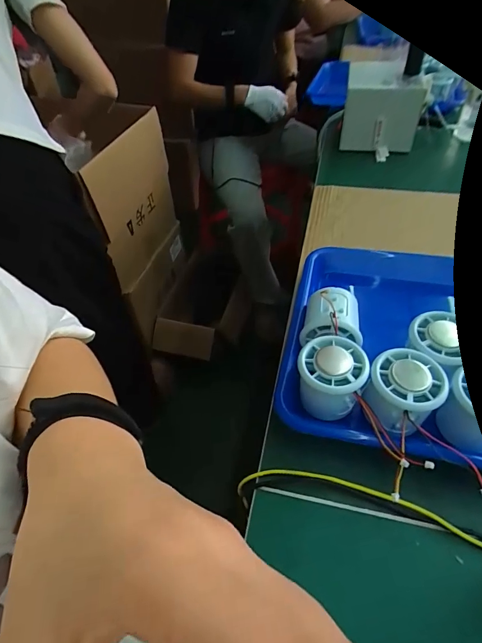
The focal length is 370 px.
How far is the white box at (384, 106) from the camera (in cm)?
65.2
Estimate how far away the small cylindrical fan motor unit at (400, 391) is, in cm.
30.3
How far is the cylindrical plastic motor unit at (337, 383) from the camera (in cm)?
32.1
